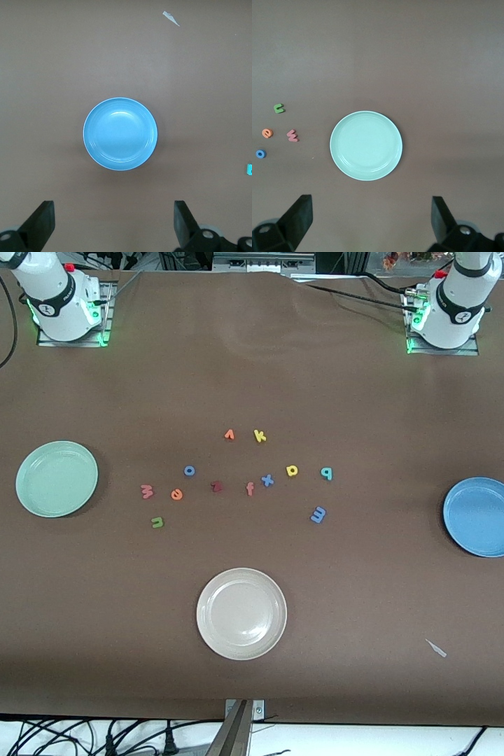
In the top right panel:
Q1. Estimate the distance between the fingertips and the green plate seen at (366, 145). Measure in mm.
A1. ~416 mm

